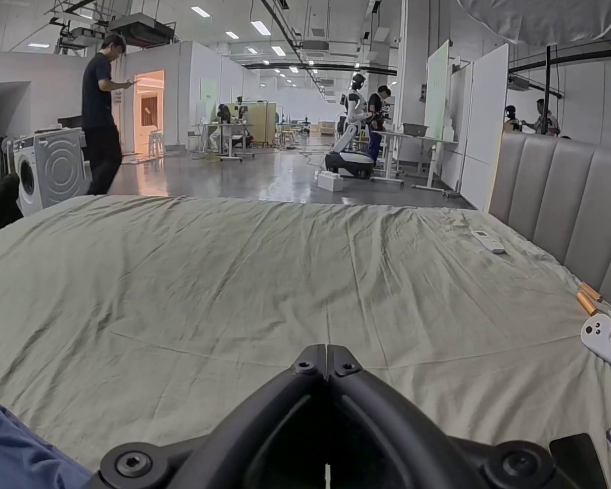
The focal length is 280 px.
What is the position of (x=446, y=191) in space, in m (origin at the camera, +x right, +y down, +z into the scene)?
(1.917, -0.716, 3.447)

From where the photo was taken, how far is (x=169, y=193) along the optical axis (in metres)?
3.31

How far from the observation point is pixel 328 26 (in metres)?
6.13

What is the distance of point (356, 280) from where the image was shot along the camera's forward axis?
0.55m

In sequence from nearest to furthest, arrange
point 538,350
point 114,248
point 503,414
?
point 503,414 < point 538,350 < point 114,248

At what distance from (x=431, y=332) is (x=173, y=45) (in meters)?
8.13

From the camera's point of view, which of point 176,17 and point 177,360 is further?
point 176,17

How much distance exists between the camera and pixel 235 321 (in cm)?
42.9

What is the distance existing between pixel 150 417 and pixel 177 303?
22.5 cm

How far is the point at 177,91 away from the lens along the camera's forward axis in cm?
598.3

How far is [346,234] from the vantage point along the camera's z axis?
0.76 metres

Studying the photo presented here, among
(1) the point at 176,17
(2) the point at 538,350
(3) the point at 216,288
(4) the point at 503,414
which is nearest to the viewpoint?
(4) the point at 503,414

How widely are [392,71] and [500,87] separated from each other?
505.5 centimetres

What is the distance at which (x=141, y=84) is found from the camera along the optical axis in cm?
595.4

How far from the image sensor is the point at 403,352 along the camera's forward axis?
37.0cm

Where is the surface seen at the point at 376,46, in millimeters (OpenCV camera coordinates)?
(1757, -5122, 5890)

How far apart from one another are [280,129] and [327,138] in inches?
49.18

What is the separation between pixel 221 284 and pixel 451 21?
724.8 centimetres

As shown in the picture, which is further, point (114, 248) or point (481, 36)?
point (481, 36)

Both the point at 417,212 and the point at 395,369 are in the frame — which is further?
the point at 417,212

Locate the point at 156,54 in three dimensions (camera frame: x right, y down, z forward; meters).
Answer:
(-4.013, -4.853, 5.563)

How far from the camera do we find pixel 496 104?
2.05 metres

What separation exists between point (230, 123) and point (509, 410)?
660.4 cm
